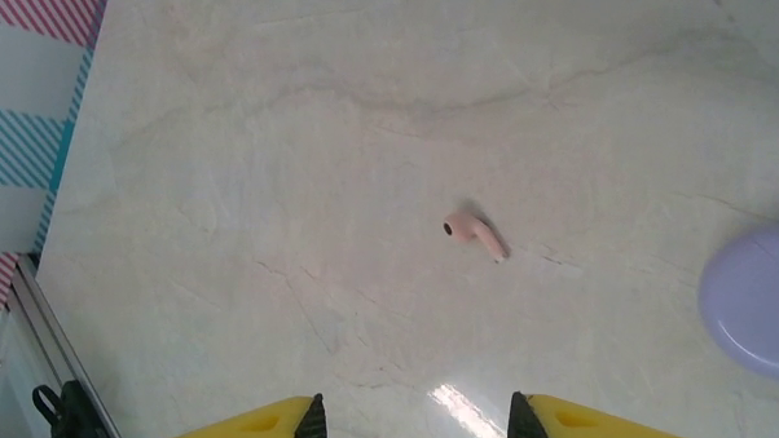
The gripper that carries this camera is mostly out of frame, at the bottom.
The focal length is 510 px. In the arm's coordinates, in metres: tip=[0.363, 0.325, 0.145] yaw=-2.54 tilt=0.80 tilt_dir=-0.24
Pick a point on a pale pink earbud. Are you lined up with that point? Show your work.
Pale pink earbud: at (461, 226)
Going straight down, the gripper lands at: (604, 345)
Offset right in the image ~ -0.058 m
Offset up in the image ~ 0.051 m
Image right, in the arm's axes = (cos(yaw), sin(yaw)) = (cos(-2.54), sin(-2.54)) = (-0.824, -0.566)
Image up, in the arm's axes = (-sin(yaw), cos(yaw)) = (0.566, -0.824)
Move = offset right * image right + offset up * image up = -0.058 * (-0.824, -0.566) + 0.051 * (0.566, -0.824) = (0.077, -0.009) m
Target = tip + move = (0.363, 0.325) + (0.077, -0.009) = (0.440, 0.316) m
Distance to move = sqrt(0.077**2 + (-0.009)**2) = 0.078 m
Lined up (within 0.02 m)? 0.078 >= 0.02, so no
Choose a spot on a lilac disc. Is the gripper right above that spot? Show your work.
Lilac disc: at (764, 288)
Going straight down, the gripper lands at: (604, 345)
Offset right in the image ~ 0.054 m
Offset up in the image ~ 0.022 m
Image right, in the arm's axes = (cos(yaw), sin(yaw)) = (cos(-2.54), sin(-2.54)) = (-0.824, -0.566)
Image up, in the arm's axes = (-sin(yaw), cos(yaw)) = (0.566, -0.824)
Move = offset right * image right + offset up * image up = 0.054 * (-0.824, -0.566) + 0.022 * (0.566, -0.824) = (-0.032, -0.049) m
Target = tip + move = (0.363, 0.325) + (-0.032, -0.049) = (0.331, 0.276) m
Distance to move = sqrt((-0.032)**2 + (-0.049)**2) = 0.059 m
Lined up (within 0.02 m)? 0.059 >= 0.02, so no
